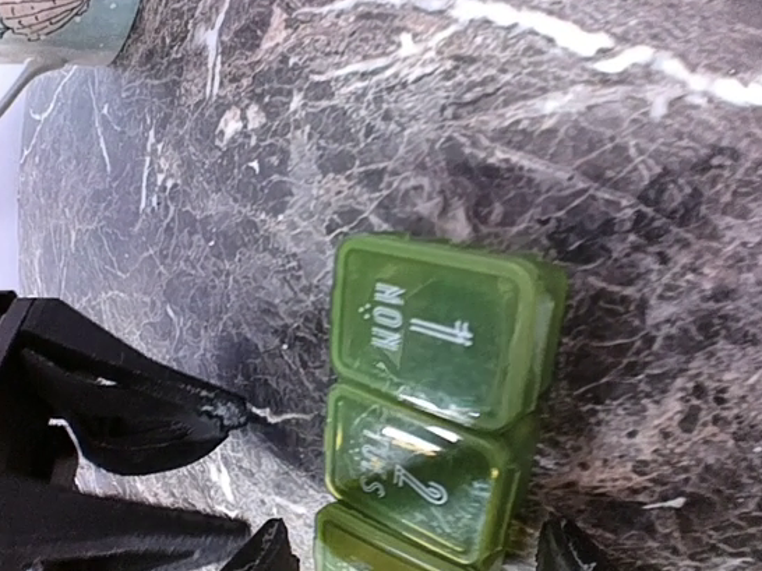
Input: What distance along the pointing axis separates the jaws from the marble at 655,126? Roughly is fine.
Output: 2 cm
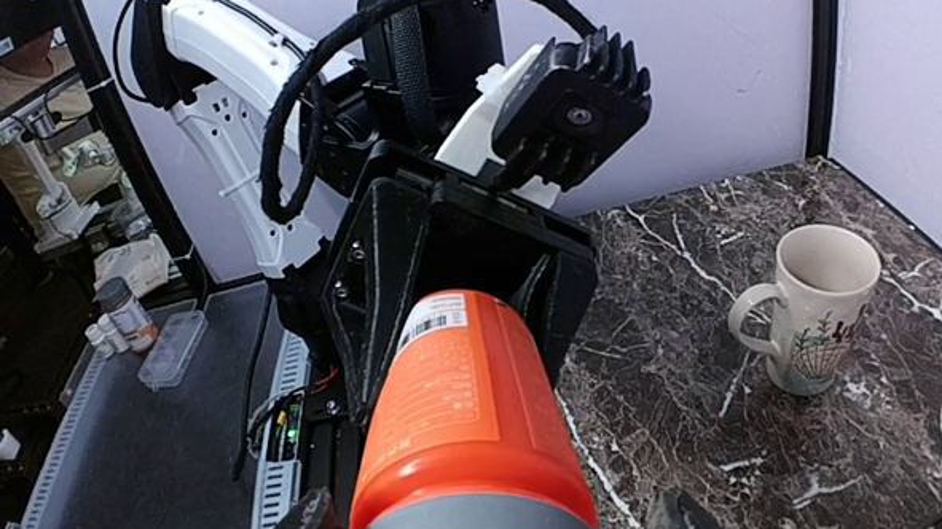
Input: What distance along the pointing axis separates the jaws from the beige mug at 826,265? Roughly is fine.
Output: 31 cm
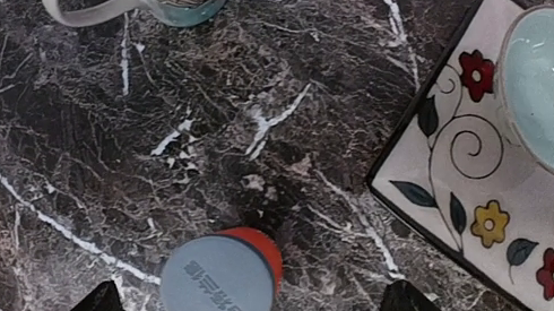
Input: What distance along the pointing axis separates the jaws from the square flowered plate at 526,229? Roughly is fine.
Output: 11 cm
